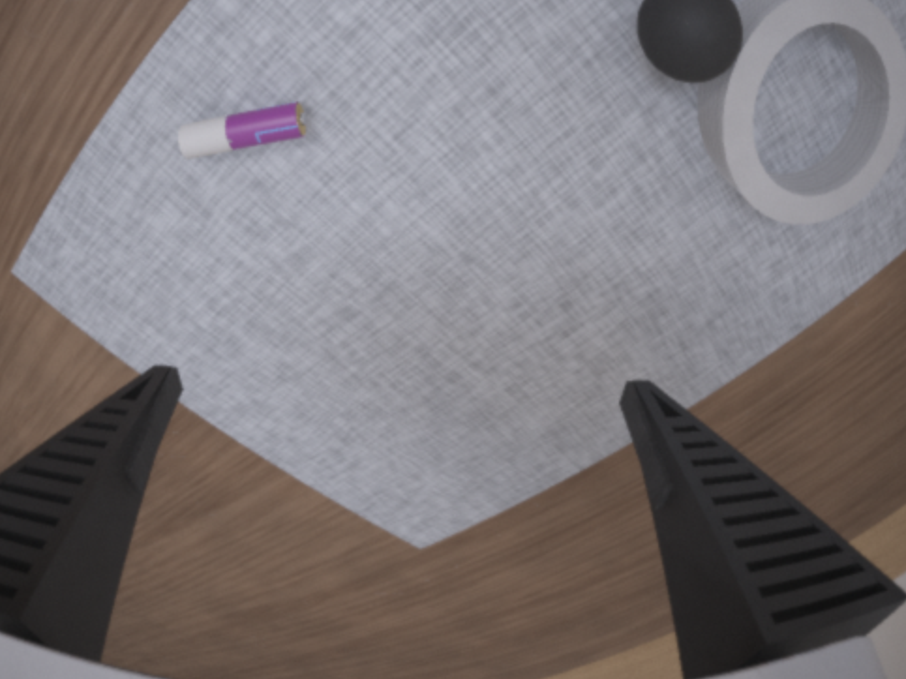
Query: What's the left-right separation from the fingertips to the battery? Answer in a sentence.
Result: My estimate is 2.5 in left.
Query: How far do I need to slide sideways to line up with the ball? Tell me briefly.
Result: 3.6 in right, approximately.
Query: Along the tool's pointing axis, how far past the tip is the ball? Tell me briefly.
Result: Estimated 3.5 in.
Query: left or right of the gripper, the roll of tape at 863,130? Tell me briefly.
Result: right
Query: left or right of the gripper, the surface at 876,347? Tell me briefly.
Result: Easy: right.
